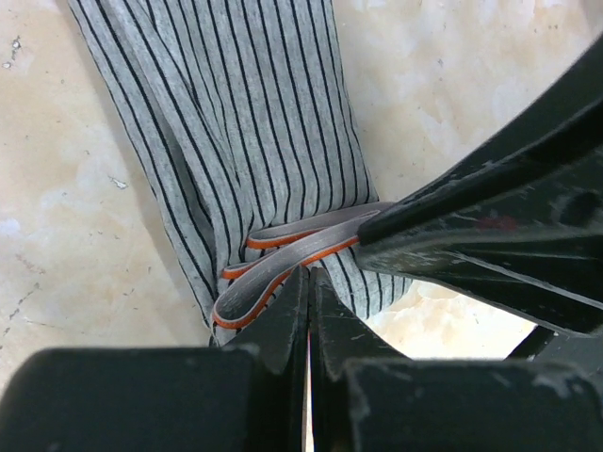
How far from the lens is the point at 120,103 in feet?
0.464

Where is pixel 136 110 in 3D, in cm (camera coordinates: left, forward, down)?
(5.7, 14.1, -4.0)

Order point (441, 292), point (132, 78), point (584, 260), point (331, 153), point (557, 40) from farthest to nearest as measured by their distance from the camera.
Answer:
point (557, 40)
point (441, 292)
point (331, 153)
point (132, 78)
point (584, 260)

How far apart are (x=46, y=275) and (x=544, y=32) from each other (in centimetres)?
27.2

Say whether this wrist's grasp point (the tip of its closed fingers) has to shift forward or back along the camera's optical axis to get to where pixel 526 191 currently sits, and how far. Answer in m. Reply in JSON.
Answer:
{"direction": "back", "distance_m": 0.050}

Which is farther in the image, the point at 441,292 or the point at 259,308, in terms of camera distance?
the point at 441,292

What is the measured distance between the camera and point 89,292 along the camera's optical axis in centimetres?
14.2

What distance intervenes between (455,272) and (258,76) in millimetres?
101

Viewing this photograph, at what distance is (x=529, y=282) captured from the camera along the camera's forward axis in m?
0.120

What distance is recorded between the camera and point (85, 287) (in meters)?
0.142

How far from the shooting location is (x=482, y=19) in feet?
0.685

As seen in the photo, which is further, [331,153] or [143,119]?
[331,153]

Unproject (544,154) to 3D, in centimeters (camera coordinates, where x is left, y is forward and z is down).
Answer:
(-6.1, 10.0, -1.8)

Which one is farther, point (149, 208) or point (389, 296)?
point (389, 296)

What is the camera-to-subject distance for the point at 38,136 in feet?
0.444

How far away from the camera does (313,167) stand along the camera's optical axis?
0.162 metres

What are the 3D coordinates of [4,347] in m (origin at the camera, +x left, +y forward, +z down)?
(0.097, 0.133, 0.040)

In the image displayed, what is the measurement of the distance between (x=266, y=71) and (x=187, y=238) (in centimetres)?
7.0

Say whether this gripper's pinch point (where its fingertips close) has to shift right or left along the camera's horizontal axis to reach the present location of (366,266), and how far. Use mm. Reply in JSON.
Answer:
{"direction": "right", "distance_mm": 22}

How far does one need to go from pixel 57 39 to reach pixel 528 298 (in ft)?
0.590

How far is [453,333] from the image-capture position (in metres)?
0.206

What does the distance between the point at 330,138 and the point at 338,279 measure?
0.056 metres

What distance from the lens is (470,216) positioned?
0.368ft

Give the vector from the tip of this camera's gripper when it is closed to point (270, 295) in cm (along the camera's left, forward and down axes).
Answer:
(1.4, -0.5, 0.5)

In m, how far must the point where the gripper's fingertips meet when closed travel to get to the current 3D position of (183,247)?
0.047

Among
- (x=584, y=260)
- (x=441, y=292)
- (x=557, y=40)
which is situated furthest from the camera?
(x=557, y=40)
